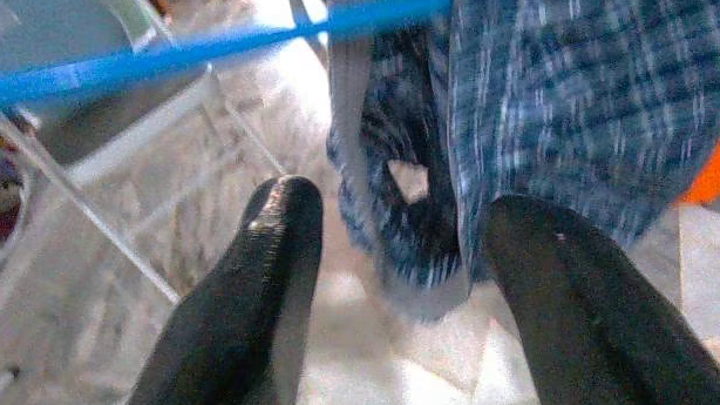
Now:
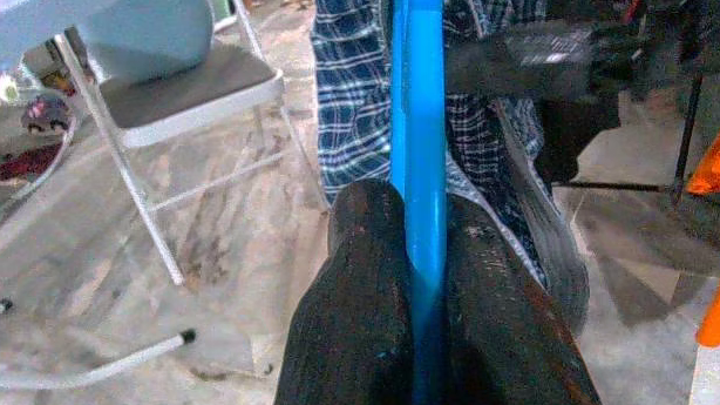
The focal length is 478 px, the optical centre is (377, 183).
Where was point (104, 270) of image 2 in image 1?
[100, 310]
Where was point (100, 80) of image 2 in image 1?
[36, 126]
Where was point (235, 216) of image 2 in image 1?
[213, 222]
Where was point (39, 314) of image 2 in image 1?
[49, 370]
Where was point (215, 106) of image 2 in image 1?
[154, 119]
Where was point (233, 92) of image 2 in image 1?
[169, 100]
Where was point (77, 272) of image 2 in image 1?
[75, 320]
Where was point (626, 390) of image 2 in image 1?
hidden
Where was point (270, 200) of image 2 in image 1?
[242, 196]
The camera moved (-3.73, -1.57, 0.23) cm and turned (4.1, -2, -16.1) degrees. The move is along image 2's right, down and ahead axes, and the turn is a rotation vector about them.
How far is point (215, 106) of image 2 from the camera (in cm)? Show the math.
Same point in image 1: (154, 119)
Lens distortion: small
With the camera's turn undone = (154, 119) rotated by (-4.1, 2, 16.1) degrees = (197, 98)
Disparity in x = 197 - 215 = -18 px
Pixels from centre = 197 - 377 = -180 px
Depth = (focal length * move right - pixels from centre * move ahead) / disparity = (478 * (-3.73) - (-180) * 0.23) / (-18) = (-1782.94 - (-41.4)) / (-18) = -1741.54 / (-18) = 96.8 cm
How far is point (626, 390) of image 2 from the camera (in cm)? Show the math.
Same point in image 1: hidden, so can't triangulate
Depth by eye: about 84.1 cm
